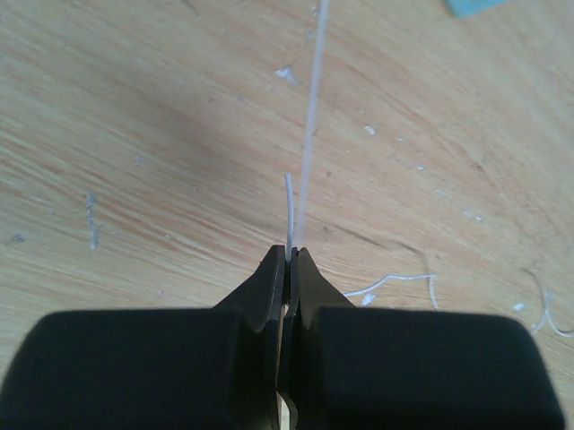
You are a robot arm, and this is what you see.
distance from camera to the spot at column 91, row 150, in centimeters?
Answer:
Around 15.7 cm.
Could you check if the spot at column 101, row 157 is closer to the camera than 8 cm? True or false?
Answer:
False.
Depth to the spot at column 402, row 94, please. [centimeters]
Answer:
Around 23.8 cm.
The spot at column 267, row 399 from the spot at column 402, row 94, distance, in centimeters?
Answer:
Around 22.4 cm.
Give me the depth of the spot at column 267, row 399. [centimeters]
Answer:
Around 6.7 cm.
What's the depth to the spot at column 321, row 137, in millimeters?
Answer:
Around 212 mm.
